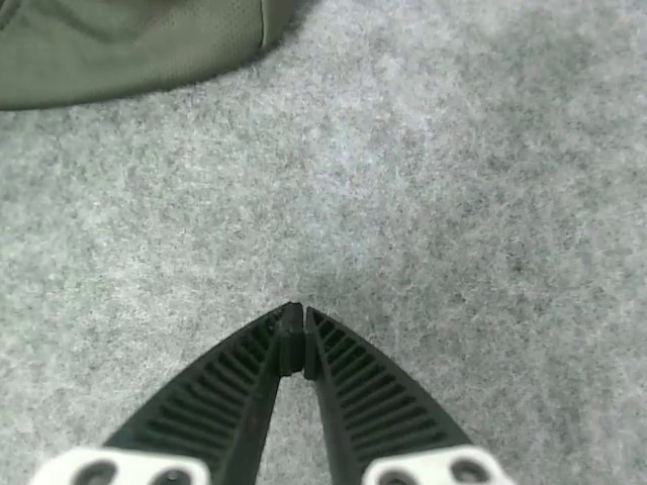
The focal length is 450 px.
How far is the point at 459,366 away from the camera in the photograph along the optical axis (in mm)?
134

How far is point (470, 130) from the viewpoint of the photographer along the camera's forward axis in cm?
14.2

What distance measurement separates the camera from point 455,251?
0.14 meters

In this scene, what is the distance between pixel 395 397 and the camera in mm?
91

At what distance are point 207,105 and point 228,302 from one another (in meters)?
0.06

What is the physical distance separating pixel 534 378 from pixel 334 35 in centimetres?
12.2

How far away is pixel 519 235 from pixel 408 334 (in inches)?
1.76

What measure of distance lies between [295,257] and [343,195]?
0.02 meters

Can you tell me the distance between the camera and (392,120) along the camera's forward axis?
143 mm

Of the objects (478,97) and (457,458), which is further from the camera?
(478,97)

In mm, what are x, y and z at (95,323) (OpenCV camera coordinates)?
(-73, 25, 140)

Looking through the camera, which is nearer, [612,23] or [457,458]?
[457,458]

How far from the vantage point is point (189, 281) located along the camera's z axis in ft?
0.46

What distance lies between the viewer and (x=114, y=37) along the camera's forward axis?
5.09 inches

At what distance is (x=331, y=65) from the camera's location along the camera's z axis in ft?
0.48

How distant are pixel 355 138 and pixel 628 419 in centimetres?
11.5

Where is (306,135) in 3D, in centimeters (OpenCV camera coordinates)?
(-0.8, -3.4, 14.4)

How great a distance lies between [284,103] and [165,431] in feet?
0.34

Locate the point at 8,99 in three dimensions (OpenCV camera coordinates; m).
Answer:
(-0.098, -0.043, 0.137)

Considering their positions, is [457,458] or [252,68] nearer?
[457,458]

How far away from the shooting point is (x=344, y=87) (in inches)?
5.71
